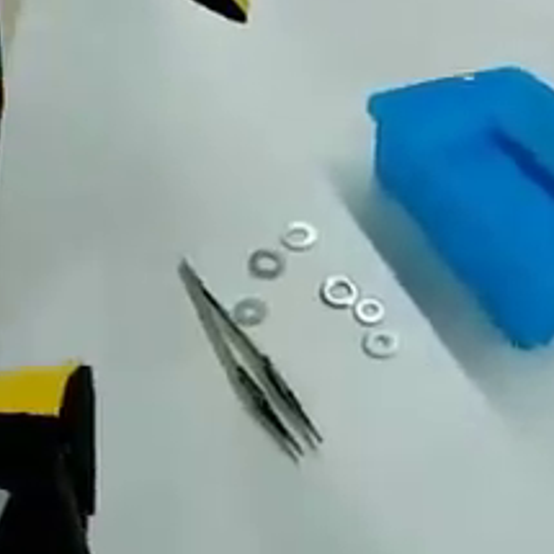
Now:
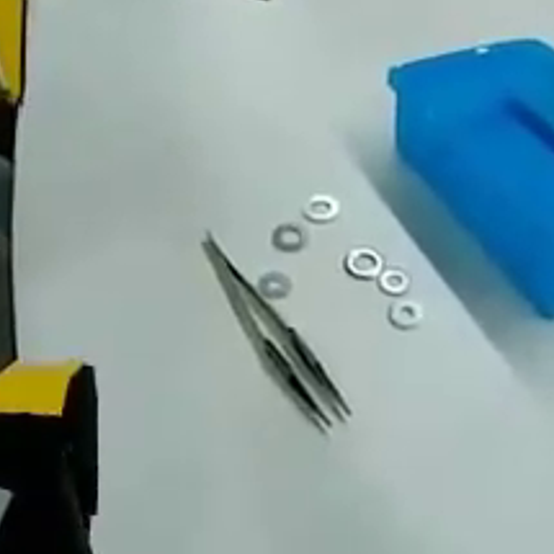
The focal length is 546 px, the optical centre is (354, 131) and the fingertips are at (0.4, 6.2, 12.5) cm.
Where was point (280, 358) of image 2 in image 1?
[253, 385]
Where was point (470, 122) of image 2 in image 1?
[450, 150]
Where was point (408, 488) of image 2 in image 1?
[381, 514]
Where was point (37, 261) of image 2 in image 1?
[16, 278]
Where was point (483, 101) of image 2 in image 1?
[464, 129]
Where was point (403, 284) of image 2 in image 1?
[378, 314]
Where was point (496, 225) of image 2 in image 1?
[474, 255]
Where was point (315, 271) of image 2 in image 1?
[291, 299]
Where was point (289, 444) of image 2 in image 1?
[263, 470]
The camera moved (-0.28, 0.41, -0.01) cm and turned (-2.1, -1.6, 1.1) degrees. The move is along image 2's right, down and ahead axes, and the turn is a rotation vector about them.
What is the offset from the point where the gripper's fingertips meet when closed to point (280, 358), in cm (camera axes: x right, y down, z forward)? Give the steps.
In image 1: (253, 385)
Lens distortion: too large to triangulate
Depth by eye ≈ 22.1 cm
Right of the camera ≈ -3.2 cm
Down from the camera ≈ 9.9 cm
Offset = (right, down, depth) - fingertips = (-3.2, 9.9, 22.1) - (0.4, 6.2, 12.5) = (-3.6, 3.7, 9.6) cm
Is that point where the fingertips would close? no
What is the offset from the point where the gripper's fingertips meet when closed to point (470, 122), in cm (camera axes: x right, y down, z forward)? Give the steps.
In image 1: (450, 150)
Lens distortion: small
Corrected for the turn = (450, 150) rotated by (2.1, 1.6, -1.1) degrees = (466, 128)
Parallax in y = 128 - 122 = 6 px, too small to triangulate
Depth by eye ≈ 36.3 cm
Right of the camera = (x - centre x) · depth / focal length = (470 - 354) · 36.3 / 546 = 7.7 cm
Down from the camera = (y - centre y) · depth / focal length = (122 - 131) · 36.3 / 546 = -0.6 cm
Offset = (right, down, depth) - fingertips = (7.7, -0.6, 36.3) - (0.4, 6.2, 12.5) = (7.3, -6.8, 23.8) cm
Is that point where the fingertips would close? no
